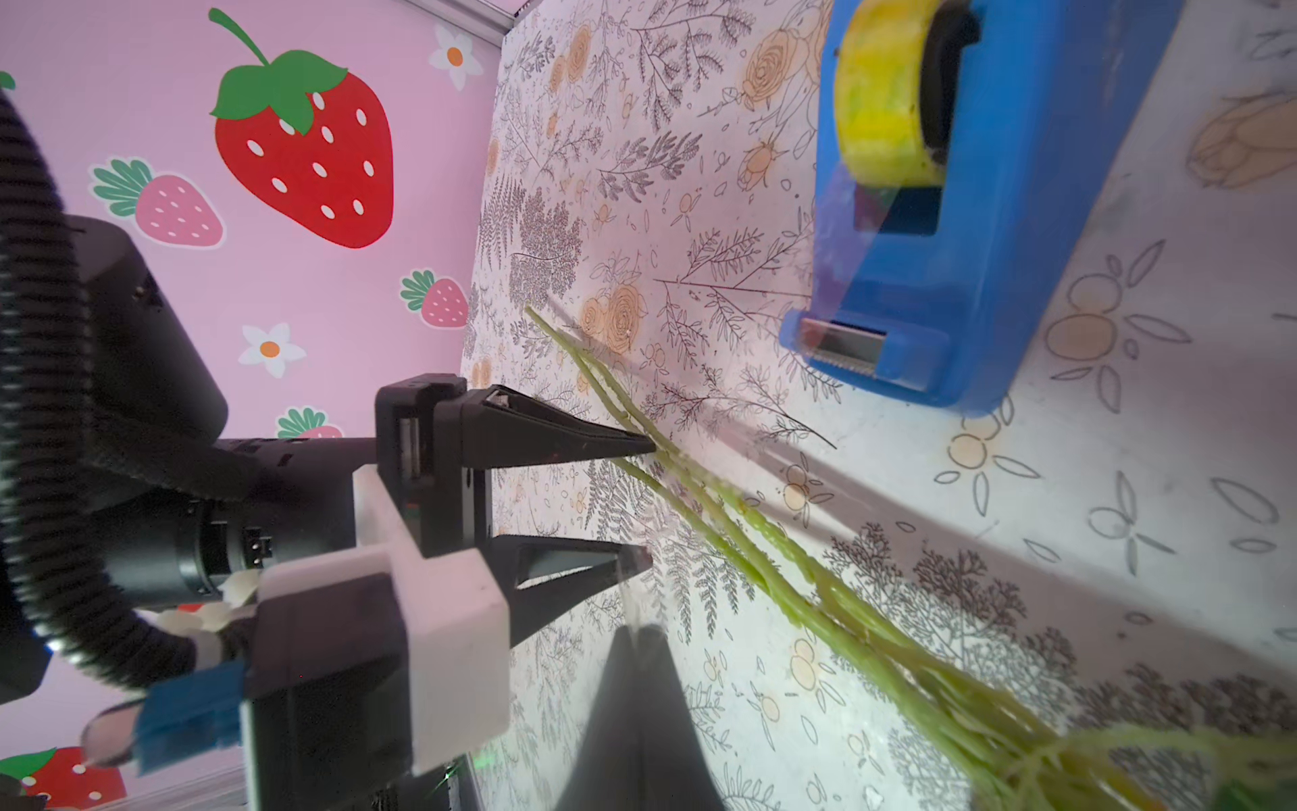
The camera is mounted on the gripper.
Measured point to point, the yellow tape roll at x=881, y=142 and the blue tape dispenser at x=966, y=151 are 0.7 inches apart.
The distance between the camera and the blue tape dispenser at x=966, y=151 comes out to 3.9 inches.
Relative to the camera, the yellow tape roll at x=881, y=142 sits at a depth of 4.0 inches.
